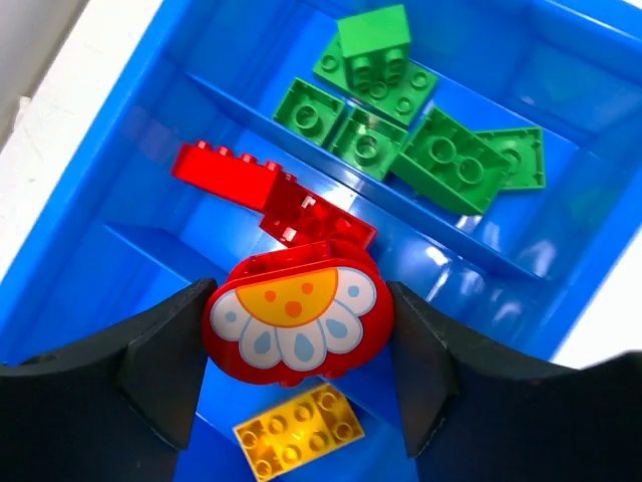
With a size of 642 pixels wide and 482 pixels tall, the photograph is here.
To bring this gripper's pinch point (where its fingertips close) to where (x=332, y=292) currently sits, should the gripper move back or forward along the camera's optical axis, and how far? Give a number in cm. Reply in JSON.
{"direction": "back", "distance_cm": 2.9}

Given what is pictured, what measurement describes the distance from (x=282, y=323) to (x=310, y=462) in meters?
0.141

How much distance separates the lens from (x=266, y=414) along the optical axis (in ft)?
0.682

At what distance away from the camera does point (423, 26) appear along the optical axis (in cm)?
19.0

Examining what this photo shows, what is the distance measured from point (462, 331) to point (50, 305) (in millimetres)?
189

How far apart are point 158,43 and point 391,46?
0.103 metres

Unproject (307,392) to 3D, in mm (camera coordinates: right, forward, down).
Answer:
(-3, 208, 78)

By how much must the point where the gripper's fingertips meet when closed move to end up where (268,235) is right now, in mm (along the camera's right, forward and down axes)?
(-21, 83, -22)

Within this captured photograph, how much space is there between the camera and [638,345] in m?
0.202

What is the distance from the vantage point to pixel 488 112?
214mm

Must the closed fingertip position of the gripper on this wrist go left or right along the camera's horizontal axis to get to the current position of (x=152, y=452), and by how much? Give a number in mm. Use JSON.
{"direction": "left", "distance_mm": 33}

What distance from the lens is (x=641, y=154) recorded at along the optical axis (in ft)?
0.439

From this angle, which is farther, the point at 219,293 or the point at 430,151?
the point at 430,151

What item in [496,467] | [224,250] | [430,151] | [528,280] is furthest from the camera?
[224,250]

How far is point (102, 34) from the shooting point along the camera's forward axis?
265 millimetres

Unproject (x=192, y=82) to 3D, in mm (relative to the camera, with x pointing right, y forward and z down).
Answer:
(-59, 189, -78)

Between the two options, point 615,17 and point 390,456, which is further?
point 390,456

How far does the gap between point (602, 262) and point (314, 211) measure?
12.2 centimetres

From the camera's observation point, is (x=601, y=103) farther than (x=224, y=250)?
No

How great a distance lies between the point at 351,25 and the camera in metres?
0.186

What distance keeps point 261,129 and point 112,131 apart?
75 millimetres

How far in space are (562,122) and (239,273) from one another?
0.176 metres

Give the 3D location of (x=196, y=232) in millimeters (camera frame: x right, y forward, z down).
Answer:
(-72, 240, -8)

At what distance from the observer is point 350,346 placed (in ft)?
0.404

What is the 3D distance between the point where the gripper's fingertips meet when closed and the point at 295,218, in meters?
0.065

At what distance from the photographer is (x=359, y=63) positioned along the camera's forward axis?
187 millimetres

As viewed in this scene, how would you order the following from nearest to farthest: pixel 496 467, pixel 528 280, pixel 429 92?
pixel 496 467, pixel 528 280, pixel 429 92
